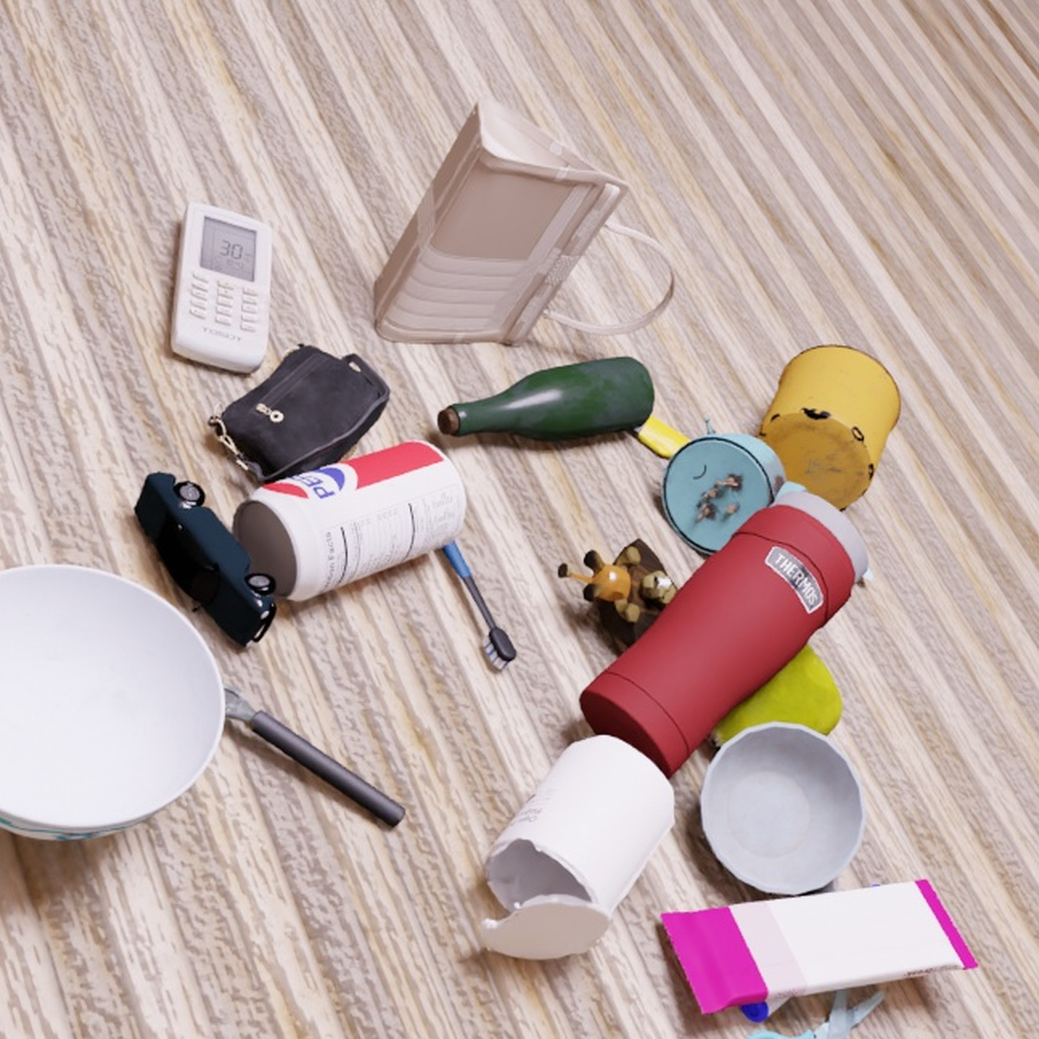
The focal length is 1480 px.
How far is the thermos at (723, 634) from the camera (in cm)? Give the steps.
Opposite edges: (617, 739), (842, 514)
Actual span across the line of sight ~ 20.5 cm
Apparent span = sqrt((842 - 617)**2 + (739 - 514)**2) = 318 px
Depth = focal length * actual span / apparent span = 1480 * 20.5 / 318 = 95.4 cm
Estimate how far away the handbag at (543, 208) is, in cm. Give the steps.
Opposite edges: (376, 278), (676, 278)
Actual span across the line of sight ~ 21.5 cm
Apparent span = 676 - 376 = 300 px
Depth = focal length * actual span / apparent span = 1480 * 21.5 / 300 = 106.1 cm
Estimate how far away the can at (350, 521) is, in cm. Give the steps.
Opposite edges: (248, 556), (460, 477)
Actual span across the line of sight ~ 13.7 cm
Apparent span = sqrt((460 - 248)**2 + (556 - 477)**2) = 226 px
Depth = focal length * actual span / apparent span = 1480 * 13.7 / 226 = 89.7 cm
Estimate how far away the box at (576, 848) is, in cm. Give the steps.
Opposite edges: (635, 748), (503, 955)
Actual span across the line of sight ~ 13.7 cm
Apparent span = sqrt((635 - 503)**2 + (955 - 748)**2) = 246 px
Depth = focal length * actual span / apparent span = 1480 * 13.7 / 246 = 82.4 cm
